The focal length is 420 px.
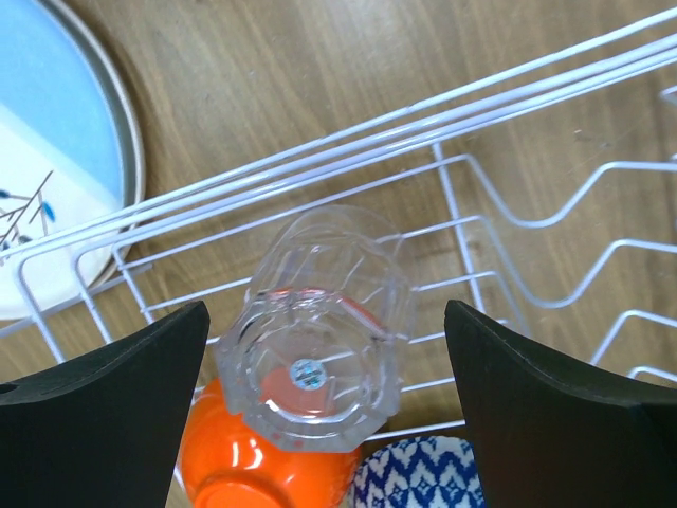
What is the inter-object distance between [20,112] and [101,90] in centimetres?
5.7

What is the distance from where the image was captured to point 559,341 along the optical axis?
247 mm

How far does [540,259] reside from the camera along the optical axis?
23.5 cm

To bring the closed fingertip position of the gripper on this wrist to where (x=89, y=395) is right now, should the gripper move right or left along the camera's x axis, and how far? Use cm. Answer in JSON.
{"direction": "left", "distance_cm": 4.3}

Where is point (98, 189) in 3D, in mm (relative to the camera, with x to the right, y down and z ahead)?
(-142, -39, 240)

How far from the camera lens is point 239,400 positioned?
0.151 m

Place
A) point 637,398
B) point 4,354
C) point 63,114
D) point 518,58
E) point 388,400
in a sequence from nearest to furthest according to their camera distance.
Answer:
point 637,398, point 388,400, point 518,58, point 63,114, point 4,354

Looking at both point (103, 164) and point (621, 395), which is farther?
point (103, 164)

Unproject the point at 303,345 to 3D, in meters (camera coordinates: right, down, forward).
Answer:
(-0.013, 0.031, 0.142)

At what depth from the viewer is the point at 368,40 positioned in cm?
21.4

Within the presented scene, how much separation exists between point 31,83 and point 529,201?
0.282 m

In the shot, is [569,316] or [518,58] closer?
[518,58]

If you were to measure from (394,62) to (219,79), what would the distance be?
9.6 centimetres

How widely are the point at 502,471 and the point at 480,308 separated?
0.518ft

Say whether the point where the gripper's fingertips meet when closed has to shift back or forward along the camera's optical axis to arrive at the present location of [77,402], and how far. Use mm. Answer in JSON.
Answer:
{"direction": "back", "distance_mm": 72}

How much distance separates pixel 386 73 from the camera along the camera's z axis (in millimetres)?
218

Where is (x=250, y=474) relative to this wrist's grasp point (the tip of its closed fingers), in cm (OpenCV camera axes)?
(-4.0, 9.0, 5.8)

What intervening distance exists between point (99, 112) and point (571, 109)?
0.823 ft

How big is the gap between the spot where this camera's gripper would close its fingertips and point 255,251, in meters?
0.119

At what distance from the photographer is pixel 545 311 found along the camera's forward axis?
9.58 inches

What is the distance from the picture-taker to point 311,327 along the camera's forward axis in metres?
0.140

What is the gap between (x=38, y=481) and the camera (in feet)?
0.222

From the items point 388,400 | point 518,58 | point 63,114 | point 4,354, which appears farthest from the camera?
point 4,354

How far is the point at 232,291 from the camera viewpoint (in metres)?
0.266

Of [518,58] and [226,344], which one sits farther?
[518,58]

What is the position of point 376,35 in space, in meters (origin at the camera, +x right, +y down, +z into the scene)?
(0.018, -0.114, 0.213)

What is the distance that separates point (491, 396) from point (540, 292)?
159 mm
